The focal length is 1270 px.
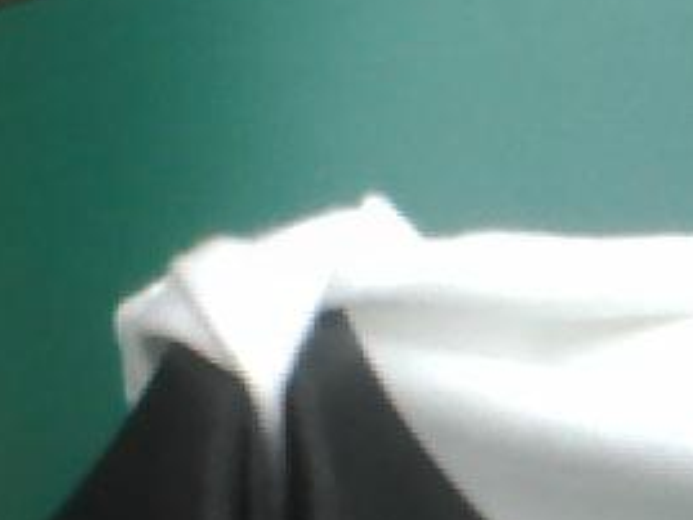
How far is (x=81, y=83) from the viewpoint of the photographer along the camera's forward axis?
1.689 feet

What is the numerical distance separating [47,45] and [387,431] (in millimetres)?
459

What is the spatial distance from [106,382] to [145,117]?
0.108 m

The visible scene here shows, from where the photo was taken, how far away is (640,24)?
50.6 cm

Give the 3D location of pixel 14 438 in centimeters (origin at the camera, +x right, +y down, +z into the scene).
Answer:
(-11.8, 6.3, 46.2)

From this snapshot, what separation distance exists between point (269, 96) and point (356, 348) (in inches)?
15.93

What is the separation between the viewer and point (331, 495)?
0.087 meters

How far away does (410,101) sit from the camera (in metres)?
0.500

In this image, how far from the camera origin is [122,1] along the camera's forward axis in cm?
52.9

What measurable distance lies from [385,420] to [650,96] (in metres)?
0.419

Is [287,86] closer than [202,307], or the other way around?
[202,307]

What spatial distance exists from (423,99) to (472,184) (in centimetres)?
4.1

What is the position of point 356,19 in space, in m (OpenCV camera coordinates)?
(0.005, -0.098, 0.517)

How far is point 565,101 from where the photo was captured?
1.625 ft

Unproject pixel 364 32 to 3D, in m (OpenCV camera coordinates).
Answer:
(0.008, -0.092, 0.514)

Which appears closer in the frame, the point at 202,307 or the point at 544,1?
the point at 202,307

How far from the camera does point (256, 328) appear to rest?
0.363ft

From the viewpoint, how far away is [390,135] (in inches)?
19.51

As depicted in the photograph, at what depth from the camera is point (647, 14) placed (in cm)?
50.7

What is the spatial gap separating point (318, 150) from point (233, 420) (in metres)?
0.403
